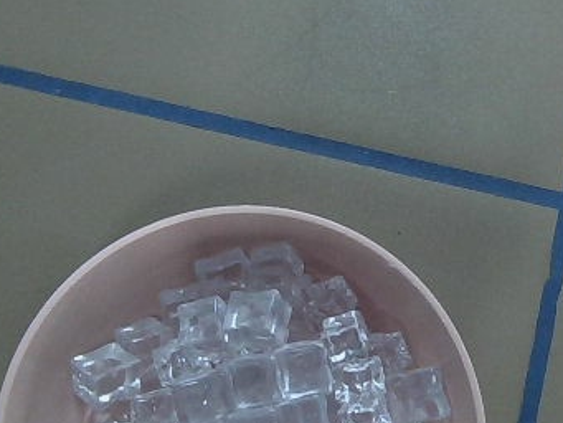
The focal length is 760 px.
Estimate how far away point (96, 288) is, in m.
0.332
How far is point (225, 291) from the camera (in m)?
0.359
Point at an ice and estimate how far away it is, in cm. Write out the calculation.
Position in the image: (104, 375)
Endpoints: (75, 387), (140, 363)
Span in the image = √((140 - 75)² + (387 - 363)²) = 69 px
Actual span ≈ 3.1 cm
Distance from the camera = focal length × actual span / span in the image = 760 × 3.1 / 69 = 34.1 cm
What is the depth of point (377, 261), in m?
0.331
